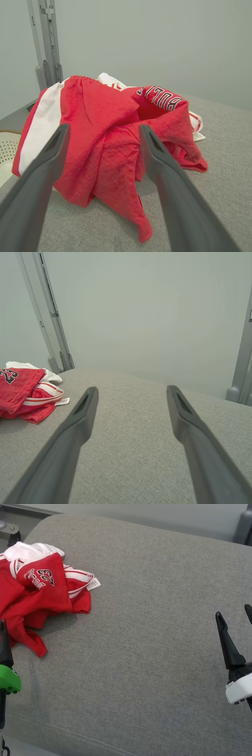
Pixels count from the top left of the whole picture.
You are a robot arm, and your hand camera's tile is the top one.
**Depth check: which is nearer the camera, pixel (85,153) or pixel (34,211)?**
Looks like pixel (34,211).

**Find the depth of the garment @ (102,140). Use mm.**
It's 156 mm away.

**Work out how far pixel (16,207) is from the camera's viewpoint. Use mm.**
About 54 mm.

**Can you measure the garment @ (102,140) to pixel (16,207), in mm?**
Around 104 mm, point to point.

